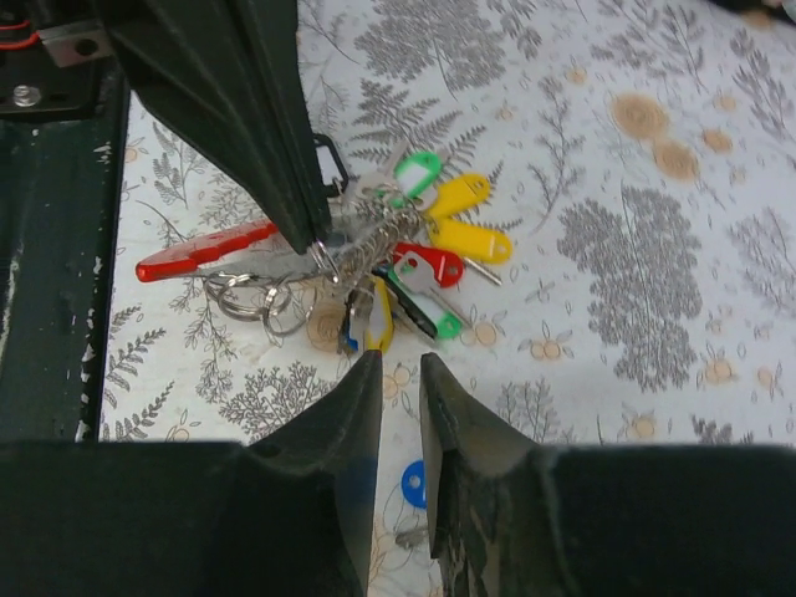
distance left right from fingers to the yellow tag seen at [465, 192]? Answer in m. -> 0.038 m right.
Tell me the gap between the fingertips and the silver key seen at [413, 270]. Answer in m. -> 0.115 m.
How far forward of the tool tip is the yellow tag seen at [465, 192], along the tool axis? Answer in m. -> 0.157 m.
